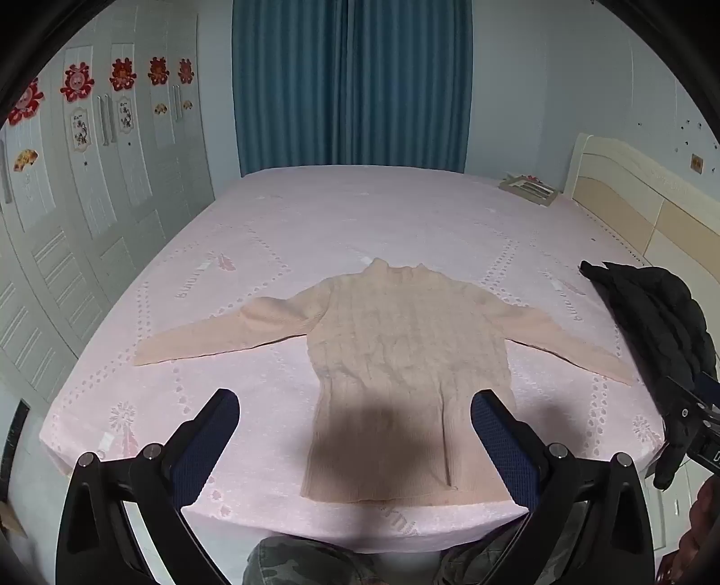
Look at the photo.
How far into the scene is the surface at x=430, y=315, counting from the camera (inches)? Approximately 20.7 inches
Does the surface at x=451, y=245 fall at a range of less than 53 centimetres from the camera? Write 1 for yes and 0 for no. 0
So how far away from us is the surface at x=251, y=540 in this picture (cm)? Approximately 25.8 centimetres
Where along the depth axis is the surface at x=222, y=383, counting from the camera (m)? Approximately 0.416 metres
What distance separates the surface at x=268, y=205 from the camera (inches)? Approximately 39.4 inches
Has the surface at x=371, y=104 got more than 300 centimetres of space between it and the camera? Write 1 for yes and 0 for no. 0
